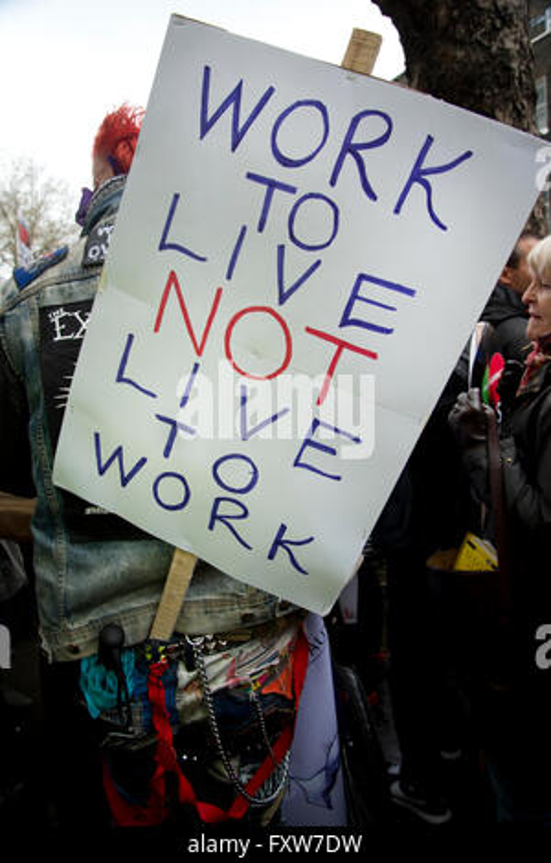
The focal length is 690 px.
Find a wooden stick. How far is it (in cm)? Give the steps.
Pixel: (173, 595)
Opposite edges: (158, 639), (188, 551)
Apparent size = √((188 - 158)² + (639 - 551)²) = 93 px
True size ≈ 11.7 cm
Distance = focal length × true size / apparent size = 690 × 11.7 / 93 = 86.8 cm
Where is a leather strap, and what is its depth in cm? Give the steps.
Pixel: (500, 520)
Opposite edges: (491, 410), (507, 621)
Apparent size = √((507 - 491)² + (621 - 410)²) = 212 px
True size ≈ 35.1 cm
Distance = focal length × true size / apparent size = 690 × 35.1 / 212 = 114.2 cm
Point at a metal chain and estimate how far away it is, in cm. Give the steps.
Pixel: (219, 739)
Opposite edges: (186, 638), (272, 801)
Apparent size = √((272 - 186)² + (801 - 638)²) = 184 px
True size ≈ 25.0 cm
Distance = focal length × true size / apparent size = 690 × 25.0 / 184 = 93.8 cm
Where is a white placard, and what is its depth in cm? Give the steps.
Pixel: (281, 303)
Opposite edges: (199, 551), (364, 78)
Apparent size = √((364 - 199)² + (551 - 78)²) = 501 px
True size ≈ 60.0 cm
Distance = focal length × true size / apparent size = 690 × 60.0 / 501 = 82.6 cm
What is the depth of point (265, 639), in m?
0.946
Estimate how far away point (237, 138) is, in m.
0.812
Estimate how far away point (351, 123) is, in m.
0.805
